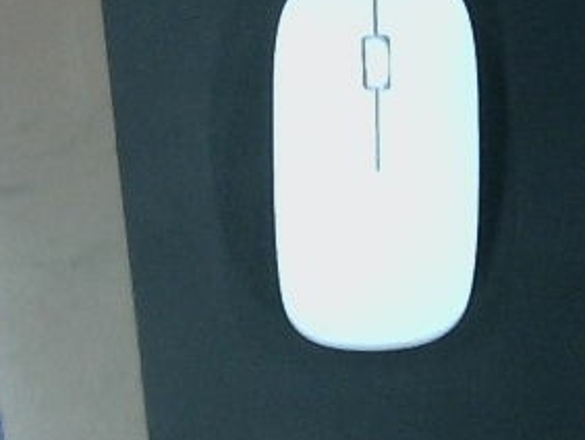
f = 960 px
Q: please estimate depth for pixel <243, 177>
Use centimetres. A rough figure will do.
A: Maybe 29 cm.
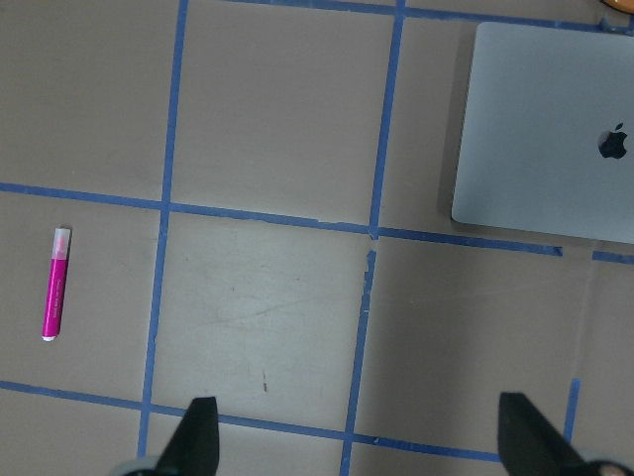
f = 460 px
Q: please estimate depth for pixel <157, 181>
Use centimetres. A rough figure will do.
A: Maybe 53 cm.
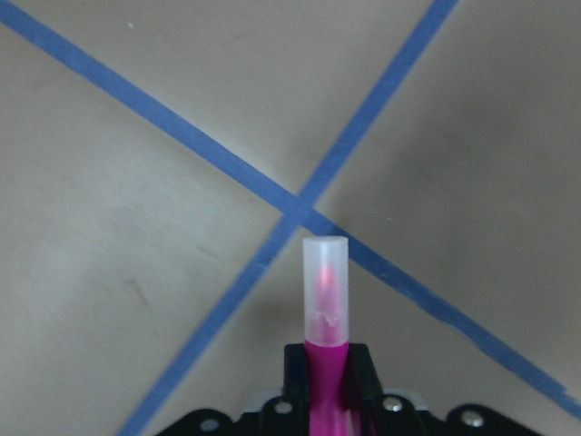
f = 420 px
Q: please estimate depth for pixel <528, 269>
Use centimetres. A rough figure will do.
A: Maybe 21 cm.
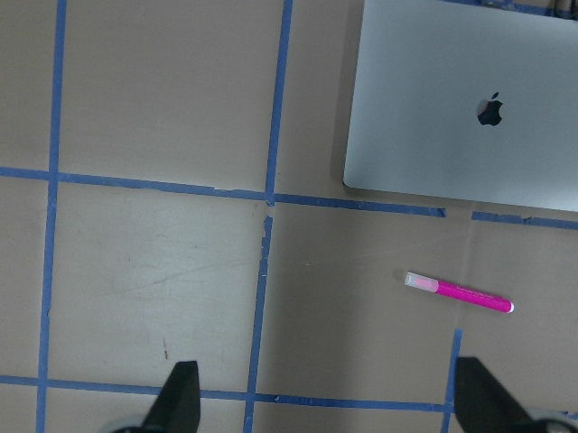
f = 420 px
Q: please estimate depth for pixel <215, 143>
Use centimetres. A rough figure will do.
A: Maybe 47 cm.
